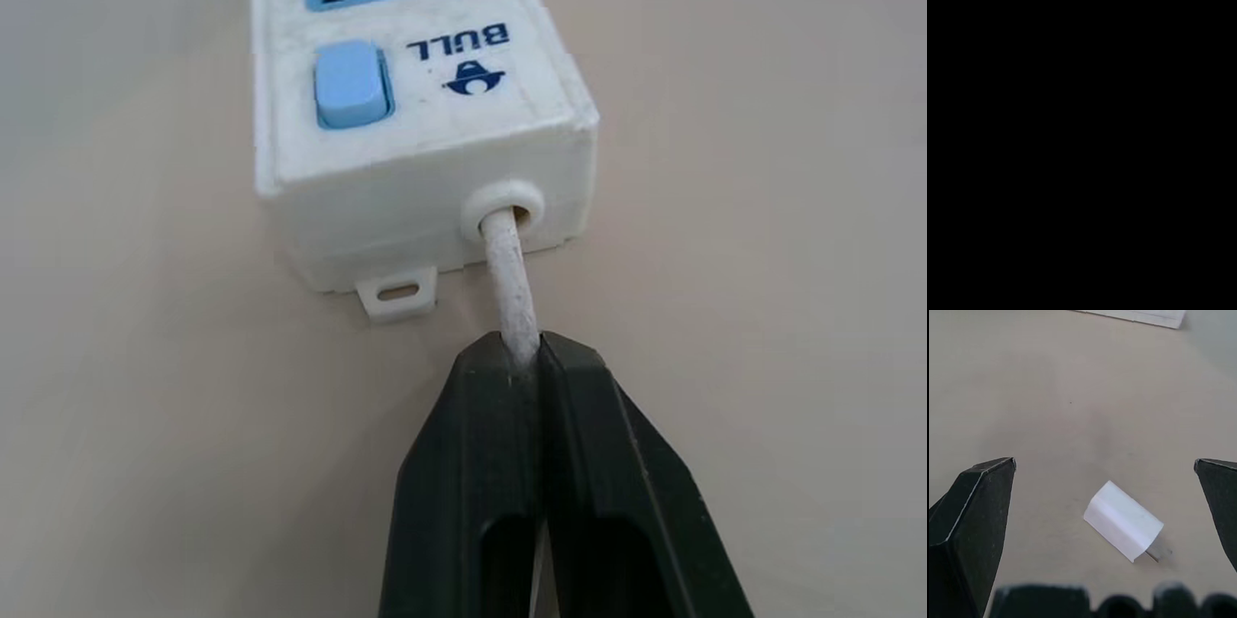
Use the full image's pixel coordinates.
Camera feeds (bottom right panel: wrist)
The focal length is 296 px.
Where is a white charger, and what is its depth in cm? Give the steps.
Location: (1124, 521)
Edges: (1113, 546), (1146, 508)
Size in pixels = √((1146 - 1113)² + (546 - 508)²) = 50 px
Actual size ≈ 3.5 cm
Distance = focal length × actual size / size in pixels = 296 × 3.5 / 50 = 20.7 cm
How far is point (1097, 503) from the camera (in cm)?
19.3
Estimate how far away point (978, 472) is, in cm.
7.6
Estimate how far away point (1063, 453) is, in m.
0.24
